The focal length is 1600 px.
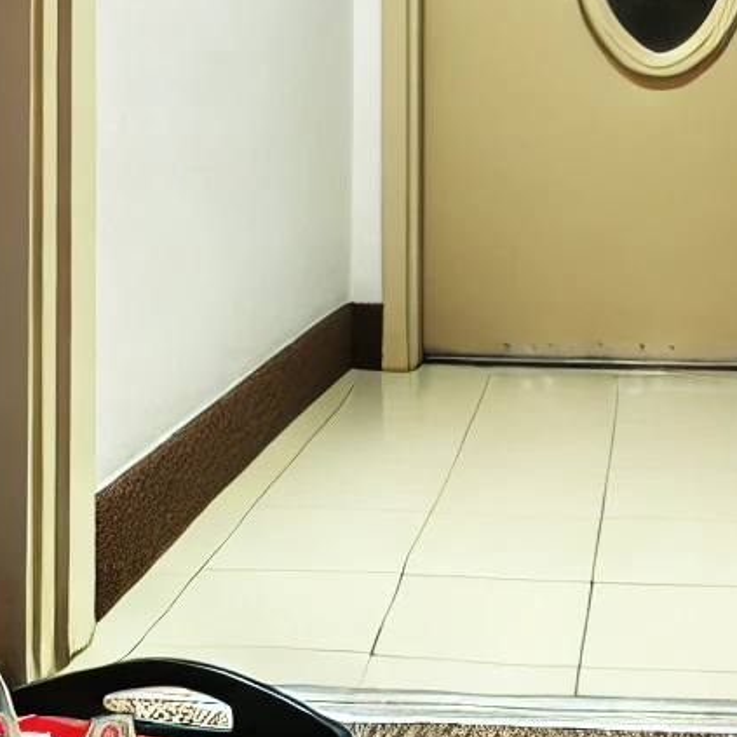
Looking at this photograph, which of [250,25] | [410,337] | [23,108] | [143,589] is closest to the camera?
[23,108]

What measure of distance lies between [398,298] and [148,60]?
4.48 ft

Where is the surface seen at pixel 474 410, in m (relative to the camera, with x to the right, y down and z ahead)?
(0.19, 0.07, 2.81)

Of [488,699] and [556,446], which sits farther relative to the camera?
[556,446]

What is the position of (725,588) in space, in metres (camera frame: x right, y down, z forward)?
(0.39, 0.24, 1.76)

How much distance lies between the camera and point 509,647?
1581mm

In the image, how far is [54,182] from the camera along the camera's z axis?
1.44 m

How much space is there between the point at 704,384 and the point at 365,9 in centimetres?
99

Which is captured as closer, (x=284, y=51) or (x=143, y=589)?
(x=143, y=589)

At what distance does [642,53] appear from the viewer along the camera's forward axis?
3117 mm

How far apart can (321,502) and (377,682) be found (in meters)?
0.70

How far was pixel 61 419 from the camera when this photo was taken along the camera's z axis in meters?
1.48

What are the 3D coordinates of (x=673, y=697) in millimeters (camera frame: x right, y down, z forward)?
(272, 294, 1426)

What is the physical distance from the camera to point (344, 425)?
269 cm

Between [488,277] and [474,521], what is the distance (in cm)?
124

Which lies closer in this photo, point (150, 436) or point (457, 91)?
point (150, 436)

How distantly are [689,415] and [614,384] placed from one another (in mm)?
321

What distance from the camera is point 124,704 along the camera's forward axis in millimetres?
1299

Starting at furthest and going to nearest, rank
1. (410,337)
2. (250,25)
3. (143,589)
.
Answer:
(410,337) > (250,25) > (143,589)

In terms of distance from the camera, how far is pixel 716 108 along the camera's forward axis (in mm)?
3121

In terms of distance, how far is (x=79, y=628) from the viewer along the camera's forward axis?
1.54 metres

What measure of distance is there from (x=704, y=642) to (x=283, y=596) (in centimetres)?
46

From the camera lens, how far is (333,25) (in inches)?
116
